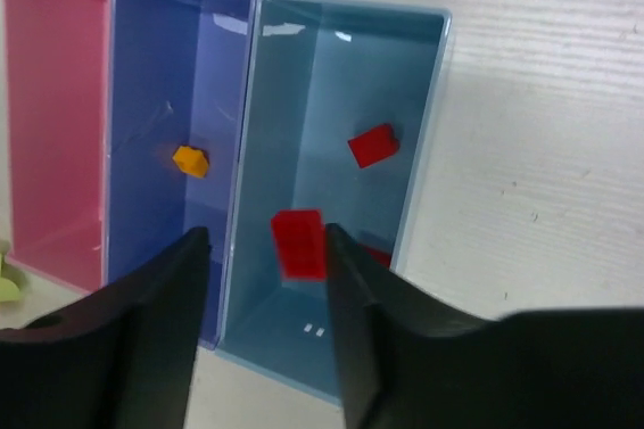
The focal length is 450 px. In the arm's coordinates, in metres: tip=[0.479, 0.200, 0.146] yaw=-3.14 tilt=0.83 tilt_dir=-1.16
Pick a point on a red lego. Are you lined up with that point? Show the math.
Red lego: at (372, 147)
Going straight down, the gripper lands at: (350, 186)
Gap right in the image ≈ 0.015 m
Gap up in the image ≈ 0.022 m
Image right, in the arm's axes = (cos(yaw), sin(yaw)) = (cos(-3.14), sin(-3.14)) = (-1.000, -0.002)
Image up, in the arm's axes = (-sin(yaw), cos(yaw)) = (0.002, -1.000)
Move = gap right * image right + gap up * image up = 0.015 * (-1.000, -0.002) + 0.022 * (0.002, -1.000) = (-0.015, -0.022) m
Goal = tip + move = (0.479, 0.200) + (-0.015, -0.022) = (0.464, 0.178) m
Length of the move = sqrt((-0.015)^2 + (-0.022)^2) = 0.027 m
Lined up (within 0.02 m)? 0.027 >= 0.02, so no
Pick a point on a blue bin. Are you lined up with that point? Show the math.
Blue bin: at (339, 69)
Going straight down, the gripper lands at: (350, 186)
Gap right in the image ≈ -0.006 m
Gap up in the image ≈ 0.062 m
Image right, in the arm's axes = (cos(yaw), sin(yaw)) = (cos(-3.14), sin(-3.14)) = (-1.000, -0.002)
Image up, in the arm's axes = (-sin(yaw), cos(yaw)) = (0.002, -1.000)
Move = gap right * image right + gap up * image up = -0.006 * (-1.000, -0.002) + 0.062 * (0.002, -1.000) = (0.006, -0.062) m
Goal = tip + move = (0.479, 0.200) + (0.006, -0.062) = (0.485, 0.138) m
Length of the move = sqrt(0.006^2 + (-0.062)^2) = 0.062 m
Lined up (within 0.02 m)? 0.062 >= 0.02, so no
